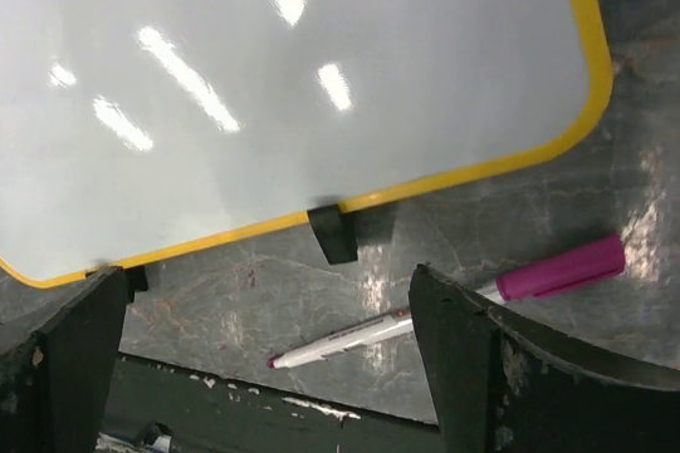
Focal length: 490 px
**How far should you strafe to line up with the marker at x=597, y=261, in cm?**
Right: 11.8 cm.

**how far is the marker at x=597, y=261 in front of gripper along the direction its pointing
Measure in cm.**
1.8 cm.

